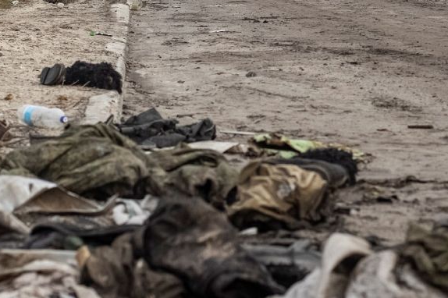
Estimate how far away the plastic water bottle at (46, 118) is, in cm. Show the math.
Edge pixels: (17, 113), (68, 120)
Real size ≈ 36.9 cm
Size in the image = √((68 - 17)² + (120 - 113)²) = 51 px
Focal length ≈ 1090 px
Depth = focal length × real size / size in the image = 1090 × 36.9 / 51 = 788.6 cm
